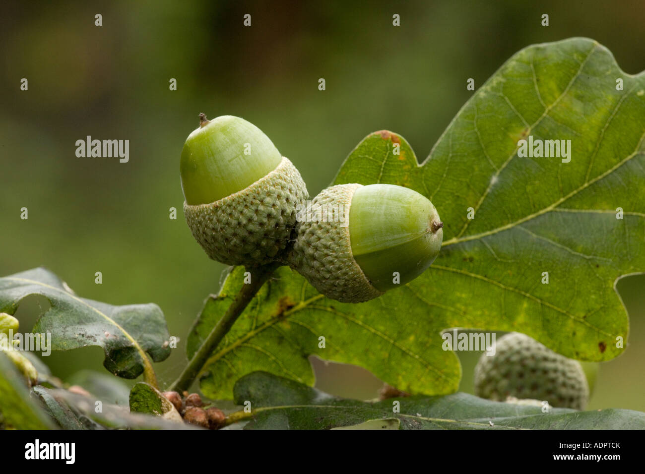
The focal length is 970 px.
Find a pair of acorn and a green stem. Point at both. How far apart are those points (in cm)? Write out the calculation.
Pair of acorn: pixel (298, 239), depth ≈ 15.4 cm
Green stem: pixel (223, 325), depth ≈ 16.1 cm
Offset across the image ≈ 1.9 cm
Depth offset = 16.1 − 15.4 = 0.7 cm
Total distance = √(offset across the image² + depth offset²) = √(1.9² + 0.7²) = 2.0 cm
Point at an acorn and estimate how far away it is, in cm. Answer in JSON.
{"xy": [365, 240], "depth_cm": 14.9}
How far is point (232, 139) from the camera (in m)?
0.151
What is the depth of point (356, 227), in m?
0.150
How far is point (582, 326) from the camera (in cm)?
17.4
